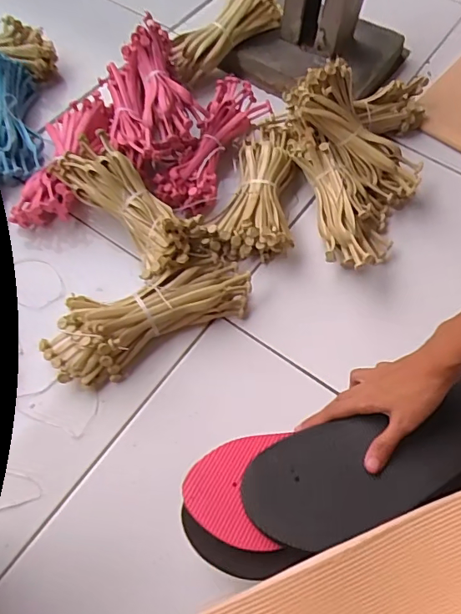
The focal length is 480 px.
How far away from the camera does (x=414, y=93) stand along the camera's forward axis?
27.52 inches

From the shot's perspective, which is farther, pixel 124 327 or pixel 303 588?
pixel 124 327

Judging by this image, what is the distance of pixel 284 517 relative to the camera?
0.395 meters

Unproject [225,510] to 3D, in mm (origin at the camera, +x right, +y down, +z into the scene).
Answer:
(-5, 179, 417)

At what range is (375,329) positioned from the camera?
62.6cm

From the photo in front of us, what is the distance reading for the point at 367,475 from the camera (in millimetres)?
411

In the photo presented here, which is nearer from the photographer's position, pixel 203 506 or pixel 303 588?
pixel 303 588

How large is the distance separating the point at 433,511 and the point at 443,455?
72 millimetres

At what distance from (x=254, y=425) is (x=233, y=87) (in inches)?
18.10

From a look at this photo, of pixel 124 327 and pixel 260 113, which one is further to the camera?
pixel 260 113

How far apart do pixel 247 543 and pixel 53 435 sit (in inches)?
9.46

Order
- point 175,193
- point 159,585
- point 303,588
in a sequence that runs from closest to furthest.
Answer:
point 303,588
point 159,585
point 175,193

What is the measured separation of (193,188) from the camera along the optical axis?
0.602 meters

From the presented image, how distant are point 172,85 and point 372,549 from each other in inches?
22.66

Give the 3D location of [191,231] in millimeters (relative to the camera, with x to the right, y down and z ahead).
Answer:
(-45, -88, 553)

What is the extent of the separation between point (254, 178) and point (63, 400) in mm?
361

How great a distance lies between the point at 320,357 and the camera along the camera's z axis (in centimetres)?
63.0

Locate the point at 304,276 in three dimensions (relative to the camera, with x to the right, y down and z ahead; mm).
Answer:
(94, -39, 604)

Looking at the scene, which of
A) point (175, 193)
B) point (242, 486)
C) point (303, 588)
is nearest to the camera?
point (303, 588)

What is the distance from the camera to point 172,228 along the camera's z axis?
1.782ft

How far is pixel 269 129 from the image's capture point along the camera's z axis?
2.178ft

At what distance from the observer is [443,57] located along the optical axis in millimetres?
785

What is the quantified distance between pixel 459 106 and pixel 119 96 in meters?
0.514
